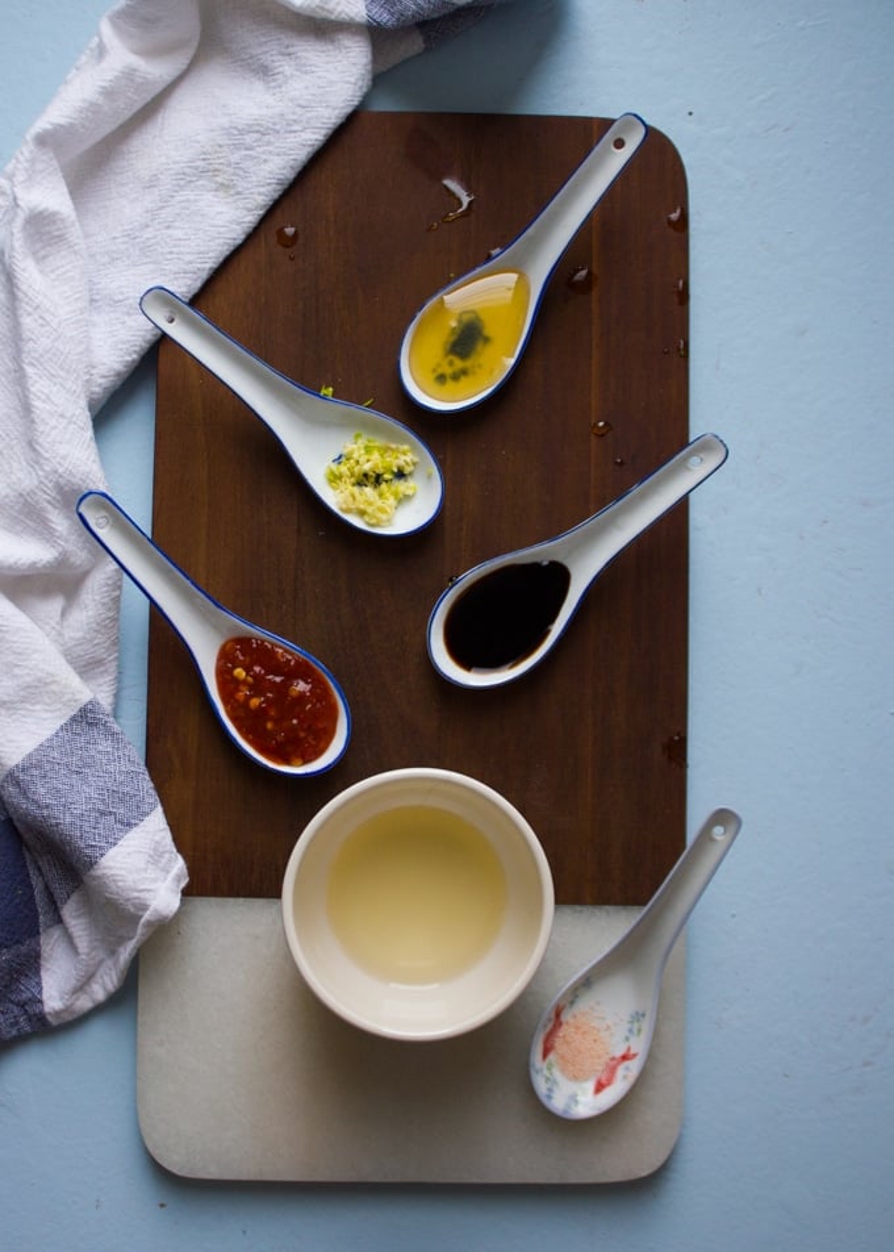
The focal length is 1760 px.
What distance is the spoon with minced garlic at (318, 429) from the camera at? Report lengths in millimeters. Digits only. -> 660
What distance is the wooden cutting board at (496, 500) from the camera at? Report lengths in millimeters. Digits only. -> 662
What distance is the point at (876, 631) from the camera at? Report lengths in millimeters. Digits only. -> 682
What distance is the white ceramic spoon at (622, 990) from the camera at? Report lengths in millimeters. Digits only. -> 650
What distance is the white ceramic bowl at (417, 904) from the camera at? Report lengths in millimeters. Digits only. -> 650
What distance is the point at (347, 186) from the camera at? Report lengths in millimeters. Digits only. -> 664
